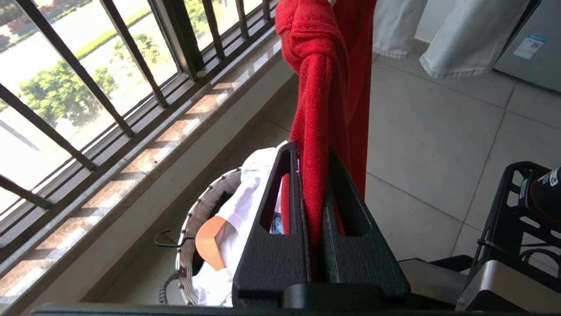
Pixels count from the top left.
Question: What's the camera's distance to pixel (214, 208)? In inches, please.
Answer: about 28.3 in

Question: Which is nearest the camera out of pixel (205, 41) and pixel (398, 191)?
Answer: pixel (205, 41)

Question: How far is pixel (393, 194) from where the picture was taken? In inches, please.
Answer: about 40.5 in

